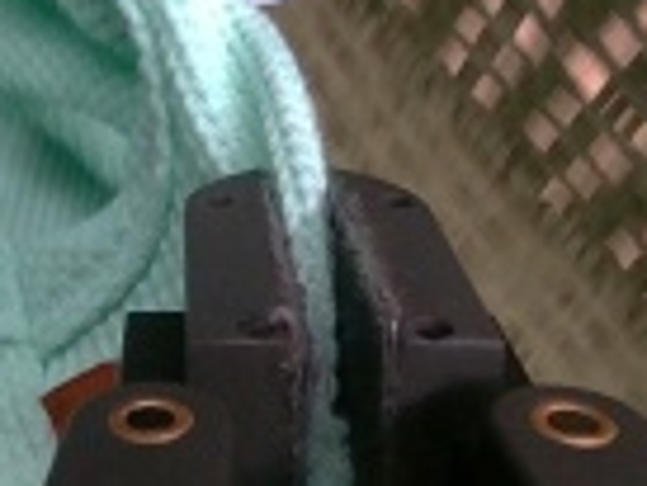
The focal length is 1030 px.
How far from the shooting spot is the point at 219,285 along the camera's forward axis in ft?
0.286

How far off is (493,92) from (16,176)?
0.093 metres

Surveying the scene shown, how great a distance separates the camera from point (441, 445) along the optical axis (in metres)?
0.081

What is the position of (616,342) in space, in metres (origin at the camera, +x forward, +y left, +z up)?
(0.210, -0.057, -0.019)

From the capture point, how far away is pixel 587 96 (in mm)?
185

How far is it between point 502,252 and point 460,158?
21 millimetres

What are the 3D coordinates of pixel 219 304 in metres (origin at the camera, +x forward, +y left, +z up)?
(0.084, 0.009, -0.005)

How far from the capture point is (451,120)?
215mm

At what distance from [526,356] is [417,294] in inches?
4.82

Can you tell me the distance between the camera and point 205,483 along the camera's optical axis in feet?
0.214

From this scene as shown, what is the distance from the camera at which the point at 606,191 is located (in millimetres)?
196

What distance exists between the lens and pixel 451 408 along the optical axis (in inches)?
3.17

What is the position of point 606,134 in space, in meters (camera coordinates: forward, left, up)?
(0.187, -0.049, 0.019)

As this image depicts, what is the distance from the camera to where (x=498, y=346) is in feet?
0.264

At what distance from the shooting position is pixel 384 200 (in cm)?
10.8

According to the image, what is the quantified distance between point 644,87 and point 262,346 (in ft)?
0.379

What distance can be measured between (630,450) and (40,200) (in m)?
0.115
